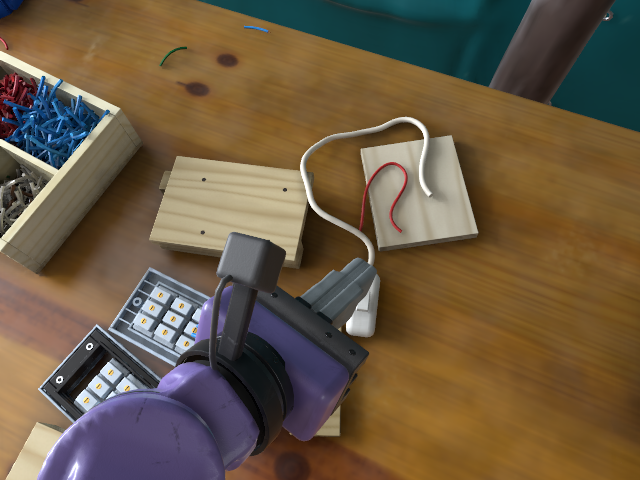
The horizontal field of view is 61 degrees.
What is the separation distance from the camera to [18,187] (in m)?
0.50

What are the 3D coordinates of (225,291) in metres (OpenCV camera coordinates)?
(-0.058, 0.032, 0.335)

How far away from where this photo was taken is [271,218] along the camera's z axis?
1.563ft

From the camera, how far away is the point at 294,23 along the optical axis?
1454mm

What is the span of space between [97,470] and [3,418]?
0.29m

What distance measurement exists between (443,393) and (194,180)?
0.28 metres

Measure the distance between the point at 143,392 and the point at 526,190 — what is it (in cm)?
38.2

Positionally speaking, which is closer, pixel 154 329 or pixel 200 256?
pixel 154 329

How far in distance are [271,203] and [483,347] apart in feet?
0.71

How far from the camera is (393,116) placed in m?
0.55

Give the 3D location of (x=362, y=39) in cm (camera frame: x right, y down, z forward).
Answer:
(10.9, -51.2, 139.4)

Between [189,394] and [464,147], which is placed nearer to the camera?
[189,394]

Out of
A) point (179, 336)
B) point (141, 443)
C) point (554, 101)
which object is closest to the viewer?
point (141, 443)

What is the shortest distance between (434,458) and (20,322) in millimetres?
373

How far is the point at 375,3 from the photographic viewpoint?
1.24m

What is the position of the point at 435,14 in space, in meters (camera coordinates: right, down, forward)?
(0.255, -0.498, 1.205)

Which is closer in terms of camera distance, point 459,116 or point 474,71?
point 459,116

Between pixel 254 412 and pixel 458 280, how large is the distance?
0.817 ft

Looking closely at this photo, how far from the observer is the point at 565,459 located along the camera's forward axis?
0.41 meters

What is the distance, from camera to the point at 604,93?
3.994 feet

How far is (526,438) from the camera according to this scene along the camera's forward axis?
41.7 cm

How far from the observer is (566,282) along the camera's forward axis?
46.5 centimetres

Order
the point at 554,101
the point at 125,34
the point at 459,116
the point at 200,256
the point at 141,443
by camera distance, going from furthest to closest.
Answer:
the point at 554,101 > the point at 125,34 > the point at 459,116 > the point at 200,256 > the point at 141,443
